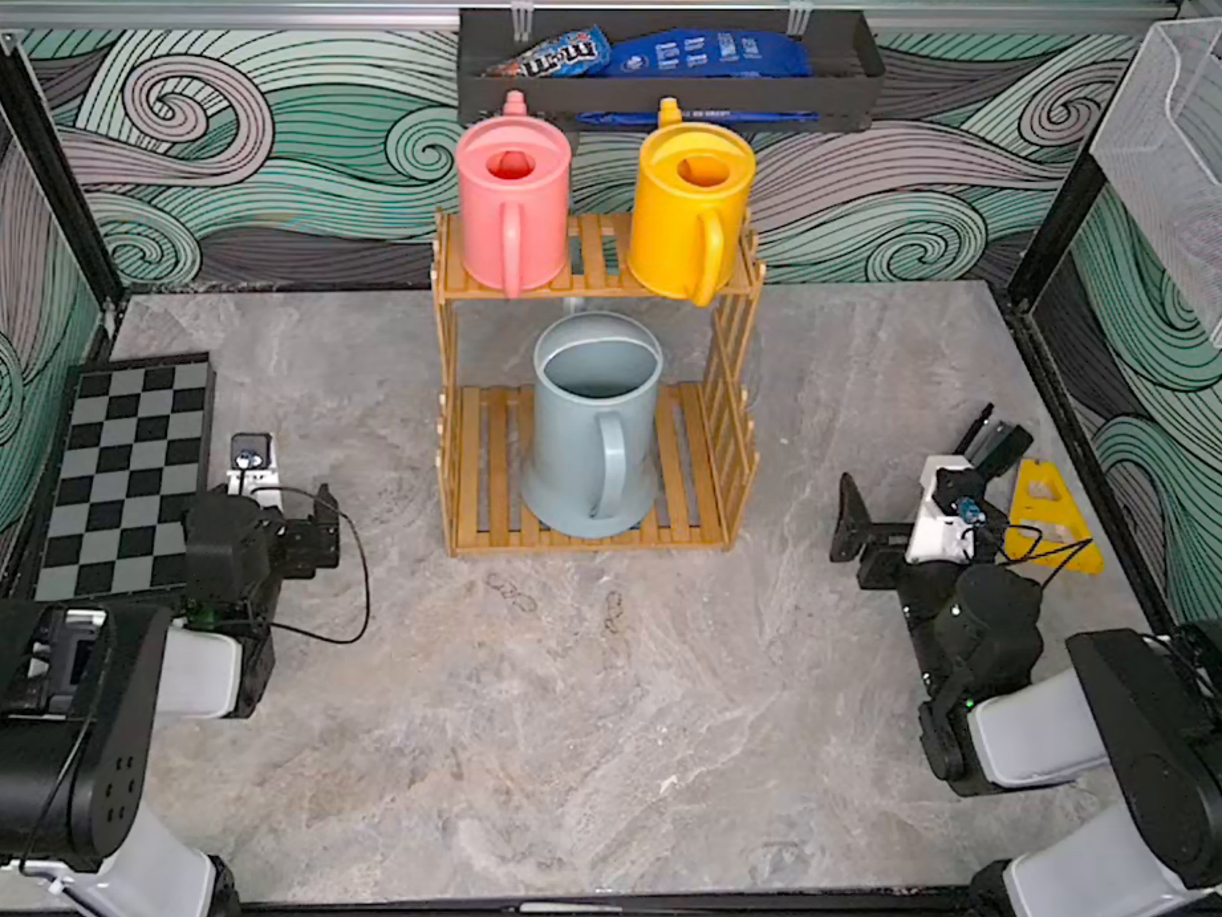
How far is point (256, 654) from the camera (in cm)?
73.2
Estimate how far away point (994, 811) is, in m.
0.830
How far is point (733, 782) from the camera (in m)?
0.846
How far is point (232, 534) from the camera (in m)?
0.734
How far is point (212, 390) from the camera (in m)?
1.126
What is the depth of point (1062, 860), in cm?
59.9
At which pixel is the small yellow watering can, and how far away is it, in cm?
(690, 182), 75.9 cm
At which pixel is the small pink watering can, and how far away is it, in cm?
(514, 175), 76.6 cm
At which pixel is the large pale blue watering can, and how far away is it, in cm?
(597, 386), 84.6 cm
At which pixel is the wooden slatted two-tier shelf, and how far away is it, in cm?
(709, 445), 105.5 cm
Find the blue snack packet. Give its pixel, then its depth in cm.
(780, 53), 94.0 cm
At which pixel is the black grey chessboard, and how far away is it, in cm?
(138, 426), 105.4 cm
